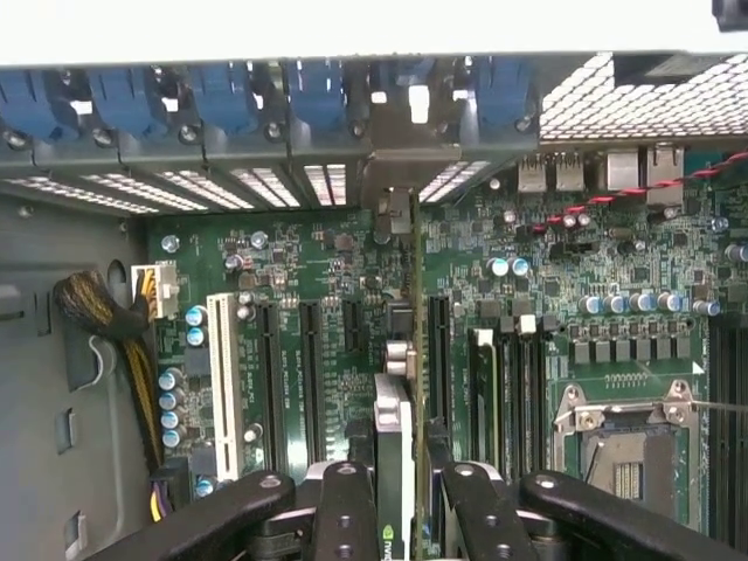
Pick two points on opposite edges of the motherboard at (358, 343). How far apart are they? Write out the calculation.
Real size ≈ 27.3 cm
Endpoints: (158, 339), (707, 350)
Apparent size = √((707 - 158)² + (350 - 339)²) = 549 px
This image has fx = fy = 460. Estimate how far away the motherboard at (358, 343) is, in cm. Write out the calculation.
Depth = focal length · real size / apparent size = 460 · 27.3 / 549 = 22.9 cm
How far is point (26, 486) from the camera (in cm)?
14.1
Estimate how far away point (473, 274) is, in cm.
22.4
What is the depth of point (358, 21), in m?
0.070
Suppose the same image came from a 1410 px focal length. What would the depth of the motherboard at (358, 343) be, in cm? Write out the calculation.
Depth = focal length · real size / apparent size = 1410 · 27.3 / 549 = 70.1 cm
